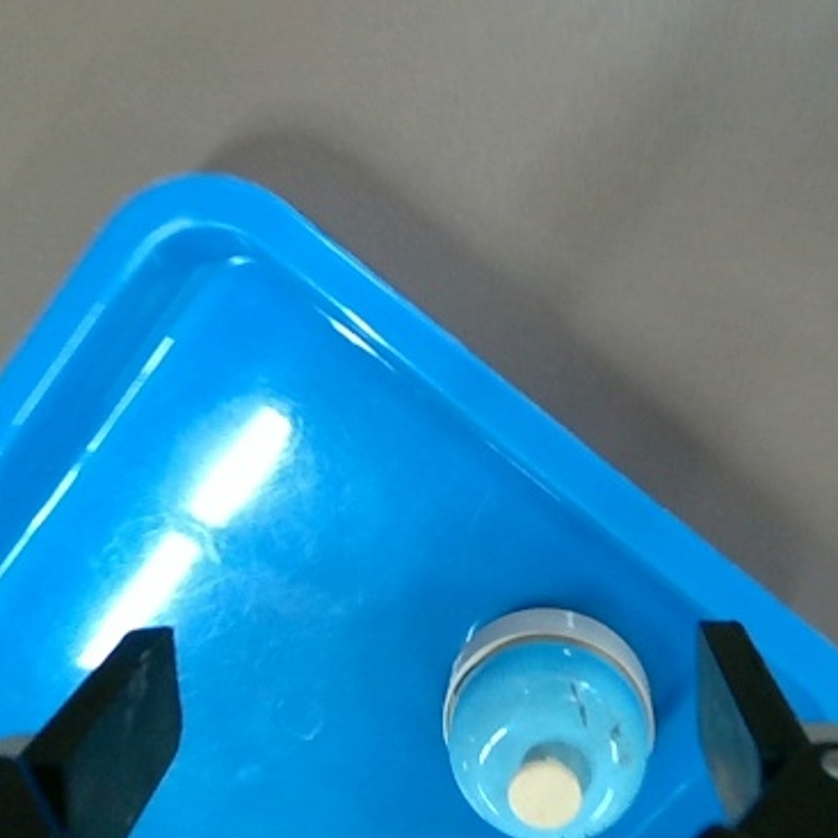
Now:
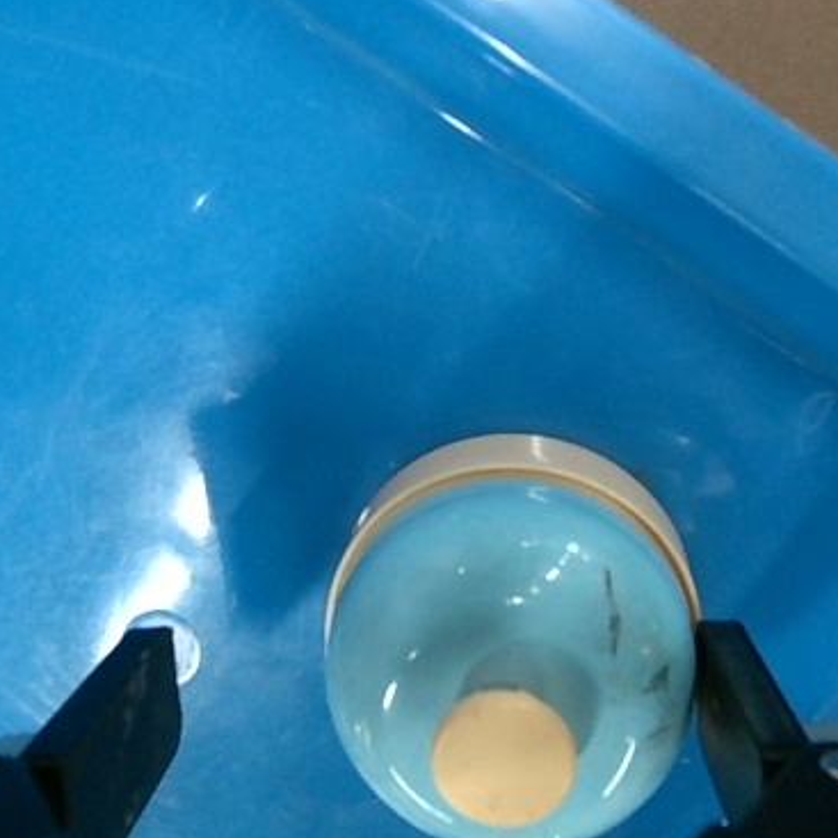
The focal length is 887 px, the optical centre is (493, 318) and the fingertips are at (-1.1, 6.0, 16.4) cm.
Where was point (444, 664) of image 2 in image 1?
[515, 743]
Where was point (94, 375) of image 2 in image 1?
[300, 570]
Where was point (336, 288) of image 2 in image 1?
[444, 538]
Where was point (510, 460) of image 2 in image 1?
[554, 628]
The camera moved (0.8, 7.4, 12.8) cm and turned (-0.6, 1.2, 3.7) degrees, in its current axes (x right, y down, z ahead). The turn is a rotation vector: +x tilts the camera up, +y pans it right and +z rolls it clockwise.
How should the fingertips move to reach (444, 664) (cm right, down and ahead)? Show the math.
Same point in image 1: (515, 743)
Lens distortion: too large to triangulate
Depth by eye ≈ 12.7 cm
Right of the camera = (x - centre x) * depth / focal length = (444 - 493) * 12.7 / 887 = -0.7 cm
Down from the camera = (y - centre y) * depth / focal length = (664 - 318) * 12.7 / 887 = 5.0 cm
From the fingertips = (right, down, depth) - fingertips = (-0.7, 5.0, 12.7) - (-1.1, 6.0, 16.4) = (0.4, -1.0, -3.7) cm
Would the fingertips close on that exact spot? maybe
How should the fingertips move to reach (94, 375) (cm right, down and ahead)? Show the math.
Same point in image 1: (300, 570)
Lens distortion: small
With the camera's turn undone = (300, 570) rotated by (0.6, -1.2, -3.7) degrees = (298, 574)
Disparity in x = 298 - 94 = 204 px
Pixels from centre = 298 - 493 = -195 px
Depth = (focal length * move right - pixels from centre * move ahead) / disparity = (887 * 0.8 - (-195) * 12.8) / 204 = (709.6 - (-2496)) / 204 = 3205.6 / 204 = 15.7 cm
Right of the camera = (x - centre x) * depth / focal length = (94 - 493) * 15.7 / 887 = -7.1 cm
Down from the camera = (y - centre y) * depth / focal length = (375 - 318) * 15.7 / 887 = 1.0 cm
From the fingertips = (right, down, depth) - fingertips = (-7.1, 1.0, 15.7) - (-1.1, 6.0, 16.4) = (-6.0, -5.0, -0.7) cm
Would the fingertips close on that exact spot? no
